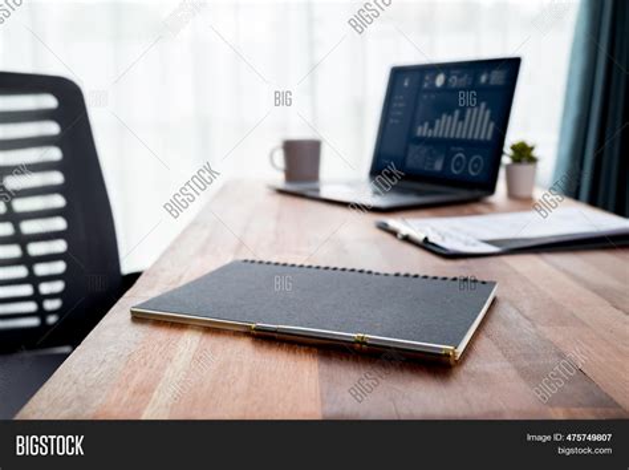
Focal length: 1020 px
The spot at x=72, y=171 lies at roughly 1102 mm from the camera.
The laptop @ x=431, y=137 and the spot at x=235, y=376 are 630 mm apart.
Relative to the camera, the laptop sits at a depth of 1274 mm.
